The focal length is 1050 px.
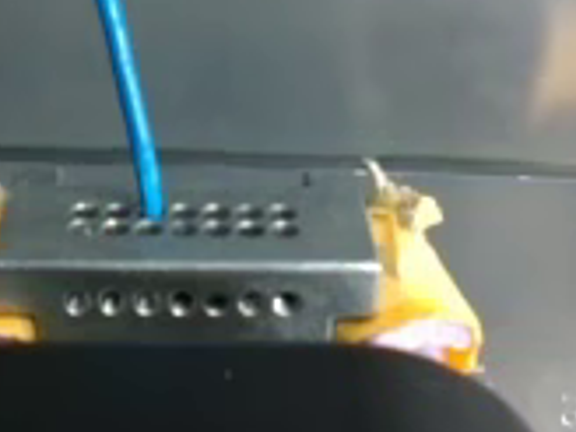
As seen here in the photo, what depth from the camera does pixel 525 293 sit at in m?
0.24

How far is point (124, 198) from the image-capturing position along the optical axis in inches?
4.96

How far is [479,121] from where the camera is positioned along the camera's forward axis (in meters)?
0.23

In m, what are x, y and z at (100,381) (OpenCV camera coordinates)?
(-0.015, 0.013, 0.084)

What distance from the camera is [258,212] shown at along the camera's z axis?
0.412 ft

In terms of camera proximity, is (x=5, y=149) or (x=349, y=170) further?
(x=5, y=149)

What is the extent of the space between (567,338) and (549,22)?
0.07m

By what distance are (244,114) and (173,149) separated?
0.02 metres

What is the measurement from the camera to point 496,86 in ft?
0.73

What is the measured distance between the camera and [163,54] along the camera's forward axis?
245mm

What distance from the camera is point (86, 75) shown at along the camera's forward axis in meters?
0.25

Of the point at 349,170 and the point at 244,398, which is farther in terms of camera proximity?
the point at 349,170

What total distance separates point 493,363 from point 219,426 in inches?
6.78

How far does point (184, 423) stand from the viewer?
0.08 metres

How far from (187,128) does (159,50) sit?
20 millimetres

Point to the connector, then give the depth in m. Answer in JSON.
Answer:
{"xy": [180, 258], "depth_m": 0.116}

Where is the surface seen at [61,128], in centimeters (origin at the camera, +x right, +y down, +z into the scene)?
(-5.7, -2.2, 26.0)
